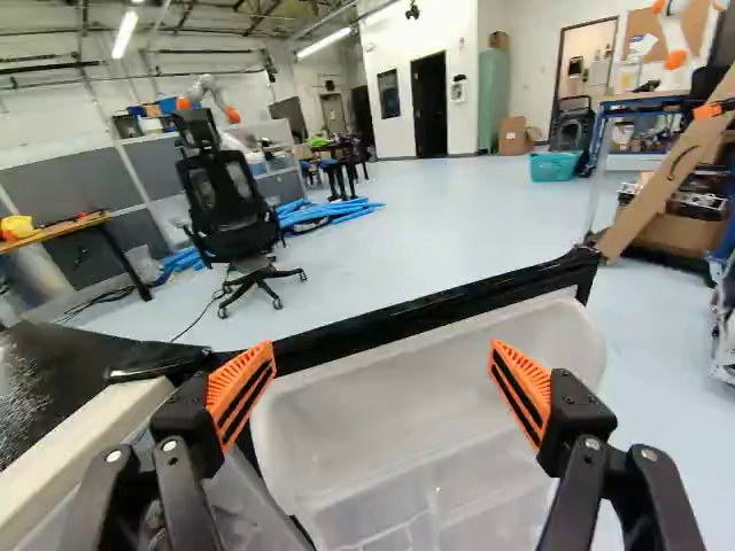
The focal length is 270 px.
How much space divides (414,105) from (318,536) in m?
7.41

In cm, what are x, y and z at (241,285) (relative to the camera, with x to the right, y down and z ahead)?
(-106.4, -1.4, 211.7)

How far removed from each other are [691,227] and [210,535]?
2.29 meters

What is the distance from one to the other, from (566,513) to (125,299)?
311.4 centimetres

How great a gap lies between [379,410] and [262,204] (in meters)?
1.74

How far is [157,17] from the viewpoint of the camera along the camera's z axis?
15.512 feet

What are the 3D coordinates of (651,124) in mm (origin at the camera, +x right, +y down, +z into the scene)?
(3225, -1929, 3136)

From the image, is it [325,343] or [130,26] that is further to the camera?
[130,26]

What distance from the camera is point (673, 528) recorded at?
0.247 ft

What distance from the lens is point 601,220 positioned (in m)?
2.24

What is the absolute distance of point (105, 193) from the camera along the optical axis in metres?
2.22

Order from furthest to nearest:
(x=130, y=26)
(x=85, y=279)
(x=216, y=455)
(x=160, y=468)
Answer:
1. (x=130, y=26)
2. (x=85, y=279)
3. (x=216, y=455)
4. (x=160, y=468)

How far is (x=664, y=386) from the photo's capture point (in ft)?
3.29

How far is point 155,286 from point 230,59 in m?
6.75

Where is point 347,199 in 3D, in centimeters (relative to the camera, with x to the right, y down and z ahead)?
(-43.3, -119.8, 373.0)

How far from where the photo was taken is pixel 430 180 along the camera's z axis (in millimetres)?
4601

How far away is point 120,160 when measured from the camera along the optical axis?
2.24 m

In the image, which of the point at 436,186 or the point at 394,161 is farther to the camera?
the point at 394,161

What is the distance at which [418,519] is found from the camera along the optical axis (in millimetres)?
355

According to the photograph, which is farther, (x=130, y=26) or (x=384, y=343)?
(x=130, y=26)

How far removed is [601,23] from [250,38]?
720.4 cm

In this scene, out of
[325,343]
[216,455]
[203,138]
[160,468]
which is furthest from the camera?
[203,138]

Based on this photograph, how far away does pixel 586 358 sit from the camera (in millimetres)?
315
